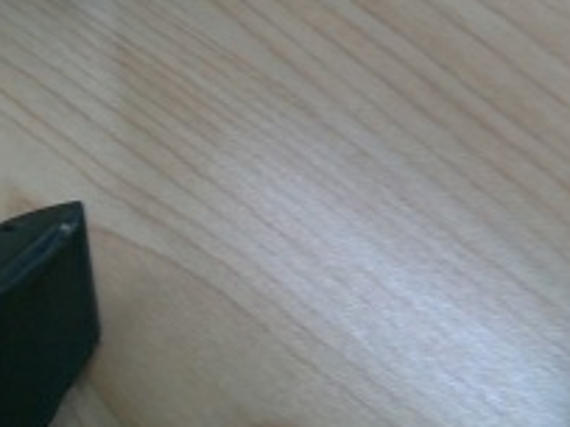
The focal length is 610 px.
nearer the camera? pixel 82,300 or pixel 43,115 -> pixel 82,300
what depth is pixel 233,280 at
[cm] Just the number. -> 10.2
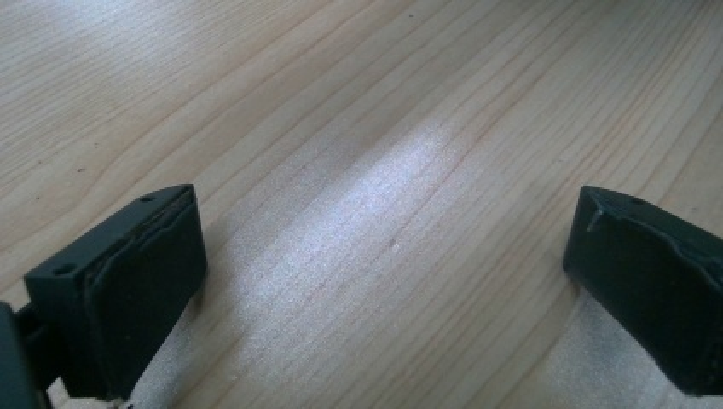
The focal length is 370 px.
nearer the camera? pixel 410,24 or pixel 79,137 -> pixel 79,137
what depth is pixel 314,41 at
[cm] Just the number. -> 12.6
